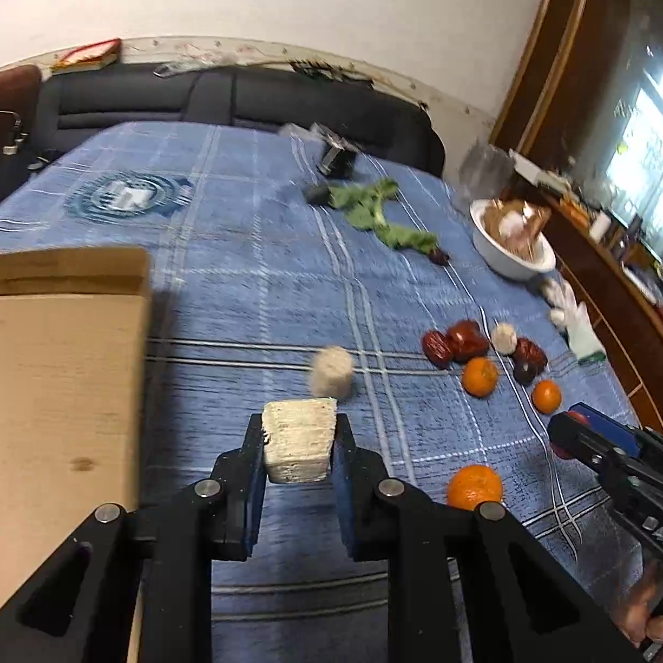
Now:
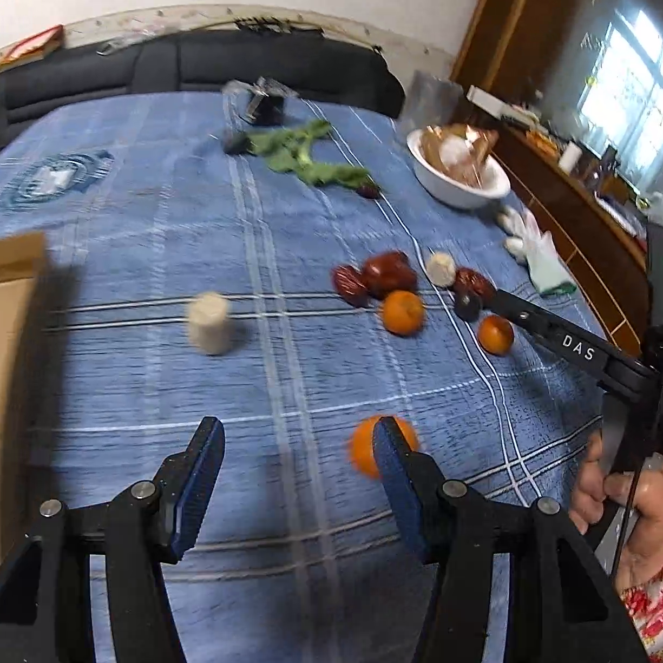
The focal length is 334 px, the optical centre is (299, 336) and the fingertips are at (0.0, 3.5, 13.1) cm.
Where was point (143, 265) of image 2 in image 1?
[247, 306]
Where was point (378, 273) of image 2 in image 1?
[462, 341]
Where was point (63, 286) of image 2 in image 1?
[157, 314]
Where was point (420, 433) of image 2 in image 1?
[494, 481]
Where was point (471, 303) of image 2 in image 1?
[529, 370]
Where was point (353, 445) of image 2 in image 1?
[448, 490]
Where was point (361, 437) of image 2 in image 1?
[459, 483]
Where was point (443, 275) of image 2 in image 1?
[507, 344]
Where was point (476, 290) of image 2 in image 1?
[533, 358]
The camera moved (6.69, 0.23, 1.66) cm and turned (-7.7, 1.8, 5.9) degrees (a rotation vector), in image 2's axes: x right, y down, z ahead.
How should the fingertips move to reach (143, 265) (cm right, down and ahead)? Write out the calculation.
In image 1: (247, 306)
Lens distortion: too large to triangulate
Depth ≈ 22.8 cm
Right of the camera ≈ -11.8 cm
Down from the camera ≈ -5.4 cm
From the fingertips = (right, down, depth) - fingertips = (-11.8, -5.4, 22.8) - (0.0, 3.5, 13.1) = (-11.8, -8.9, 9.7) cm
Would the fingertips close on that exact spot? no
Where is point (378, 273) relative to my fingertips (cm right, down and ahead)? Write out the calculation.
In image 1: (462, 341)
Lens distortion: too large to triangulate
Depth ≈ 23.7 cm
Right of the camera ≈ 5.8 cm
Down from the camera ≈ -4.6 cm
From the fingertips = (right, down, depth) - fingertips = (5.8, -4.6, 23.7) - (0.0, 3.5, 13.1) = (5.8, -8.1, 10.6) cm
Would the fingertips close on that exact spot? no
